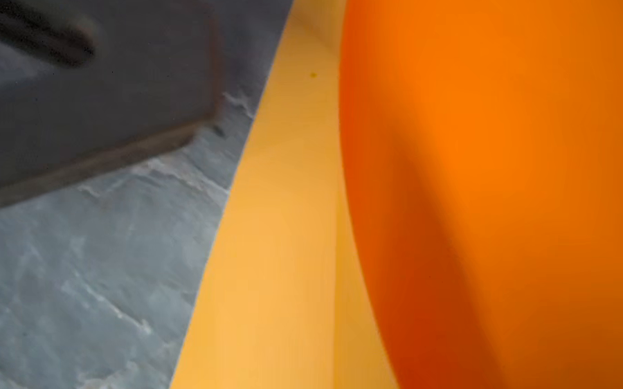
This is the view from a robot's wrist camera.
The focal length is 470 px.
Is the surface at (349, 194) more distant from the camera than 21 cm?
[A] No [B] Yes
A
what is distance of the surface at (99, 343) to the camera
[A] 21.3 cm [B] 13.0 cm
B
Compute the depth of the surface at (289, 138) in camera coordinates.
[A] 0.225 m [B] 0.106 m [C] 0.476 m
B
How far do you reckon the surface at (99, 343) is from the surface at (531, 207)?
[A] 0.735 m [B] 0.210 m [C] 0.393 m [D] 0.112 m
D
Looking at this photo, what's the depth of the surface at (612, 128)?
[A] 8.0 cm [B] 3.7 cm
A
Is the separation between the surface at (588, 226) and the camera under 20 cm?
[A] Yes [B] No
A
